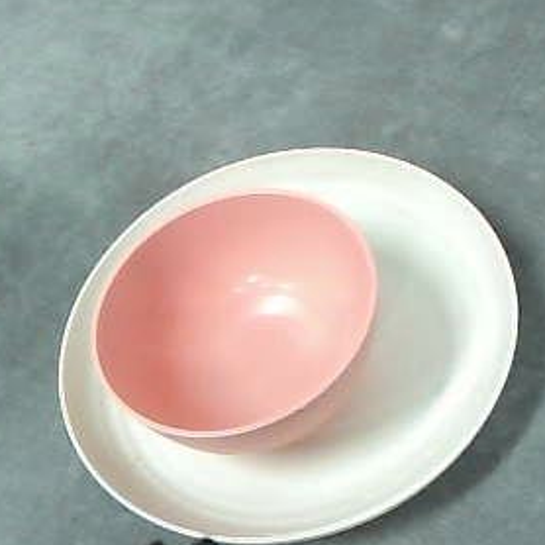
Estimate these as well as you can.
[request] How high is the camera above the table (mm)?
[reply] 335 mm
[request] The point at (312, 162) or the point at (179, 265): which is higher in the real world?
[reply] the point at (179, 265)
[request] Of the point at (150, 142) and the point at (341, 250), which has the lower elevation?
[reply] the point at (150, 142)
